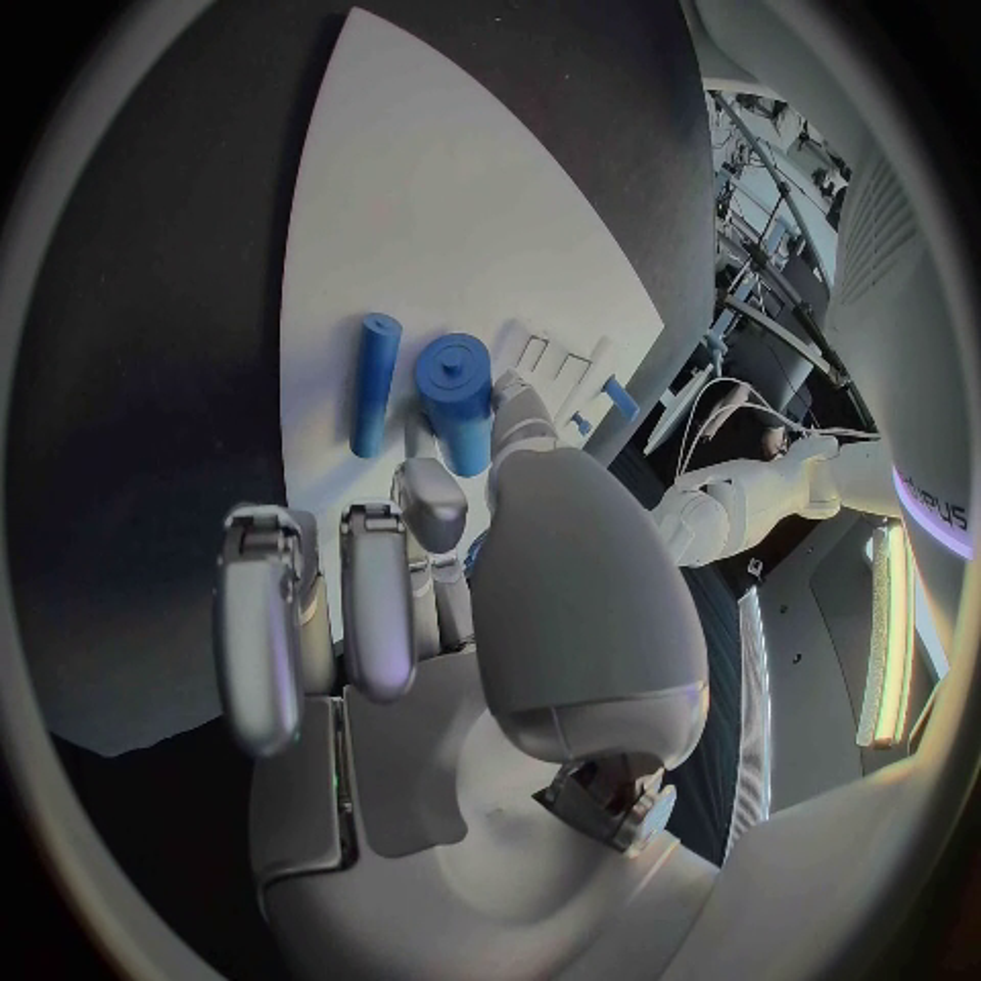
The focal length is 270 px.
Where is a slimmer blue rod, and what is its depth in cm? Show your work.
Pixel: (372, 381)
Opposite edges: (360, 455), (384, 314)
Size in pixels = sqrt((384 - 360)^2 + (455 - 314)^2) = 143 px
Actual size ≈ 5.0 cm
Distance from the camera = focal length * actual size / size in pixels = 270 * 5.0 / 143 = 9.4 cm
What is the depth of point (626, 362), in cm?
27.7
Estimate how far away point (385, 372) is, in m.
0.09
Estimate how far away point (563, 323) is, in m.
0.17
